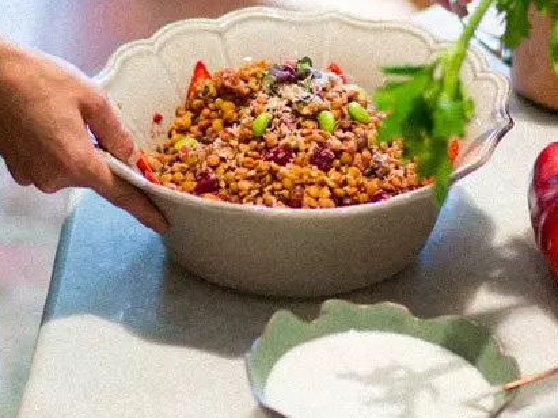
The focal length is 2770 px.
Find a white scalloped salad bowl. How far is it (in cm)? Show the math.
Location: (283, 230)
Endpoints: (97, 79), (465, 177)
Size in the image = √((465 − 97)² + (177 − 79)²) = 381 px
Physical size ≈ 23.0 cm
Depth = focal length × physical size ÷ size in the image = 2770 × 23.0 ÷ 381 = 167.2 cm
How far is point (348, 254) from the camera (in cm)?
164.4
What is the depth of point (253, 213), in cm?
161.5
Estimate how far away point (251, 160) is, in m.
1.686
